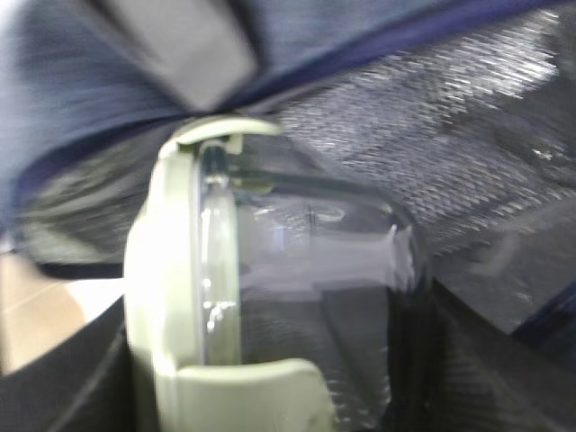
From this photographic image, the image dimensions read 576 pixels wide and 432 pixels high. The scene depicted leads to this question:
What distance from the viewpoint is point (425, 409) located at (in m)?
0.099

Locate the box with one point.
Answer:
(180, 298)

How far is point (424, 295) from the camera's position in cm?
9.9

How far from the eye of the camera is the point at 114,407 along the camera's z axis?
7.5 cm

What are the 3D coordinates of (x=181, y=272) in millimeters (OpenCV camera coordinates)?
(-18, 12, 73)

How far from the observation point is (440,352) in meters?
0.088

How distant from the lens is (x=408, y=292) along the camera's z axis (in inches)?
4.16

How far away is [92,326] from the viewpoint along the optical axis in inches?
3.43

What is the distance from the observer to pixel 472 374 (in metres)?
0.074

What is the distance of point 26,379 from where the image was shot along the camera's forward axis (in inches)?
2.71
